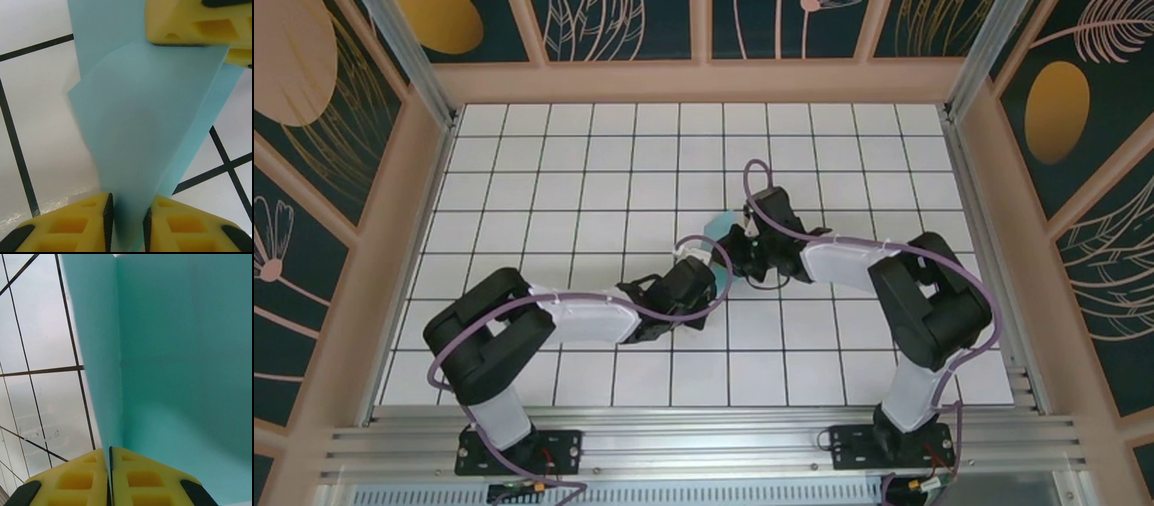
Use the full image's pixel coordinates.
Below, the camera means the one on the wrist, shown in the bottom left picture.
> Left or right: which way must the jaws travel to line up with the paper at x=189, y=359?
Right
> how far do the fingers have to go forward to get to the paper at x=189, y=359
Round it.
3 centimetres
